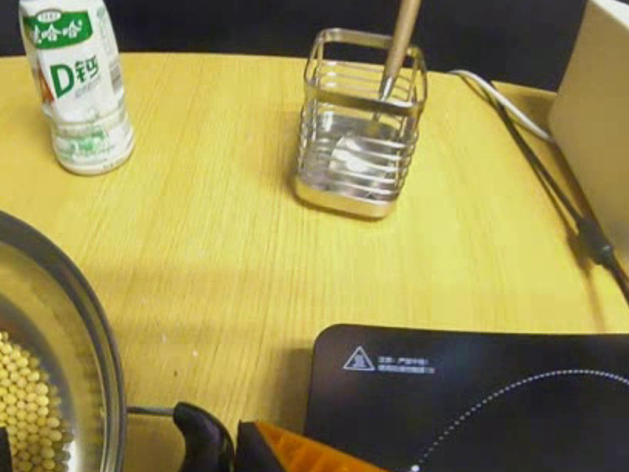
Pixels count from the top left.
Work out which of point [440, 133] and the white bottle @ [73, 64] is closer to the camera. The white bottle @ [73, 64]
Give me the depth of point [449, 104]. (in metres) 0.493 metres
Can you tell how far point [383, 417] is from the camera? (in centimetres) 20.1 centimetres
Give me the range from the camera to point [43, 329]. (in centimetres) 21.1 centimetres
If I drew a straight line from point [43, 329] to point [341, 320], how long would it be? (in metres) 0.169 metres
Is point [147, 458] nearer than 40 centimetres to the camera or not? Yep
